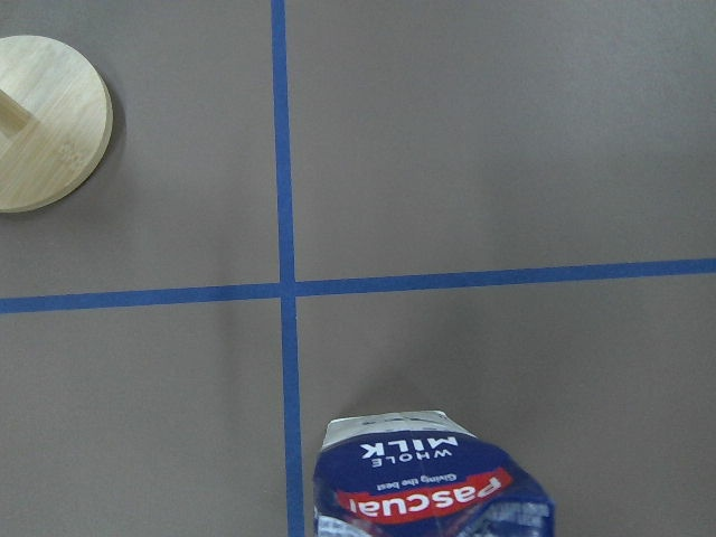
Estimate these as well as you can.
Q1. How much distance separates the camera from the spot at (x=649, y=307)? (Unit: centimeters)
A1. 34 centimeters

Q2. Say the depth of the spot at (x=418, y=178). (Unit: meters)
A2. 0.36 meters

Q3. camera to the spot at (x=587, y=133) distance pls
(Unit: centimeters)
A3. 36 centimeters

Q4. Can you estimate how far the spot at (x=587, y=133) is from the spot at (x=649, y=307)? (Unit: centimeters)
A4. 13 centimeters

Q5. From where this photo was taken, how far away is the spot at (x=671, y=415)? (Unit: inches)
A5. 13 inches

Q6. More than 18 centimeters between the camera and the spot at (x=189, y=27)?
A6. Yes

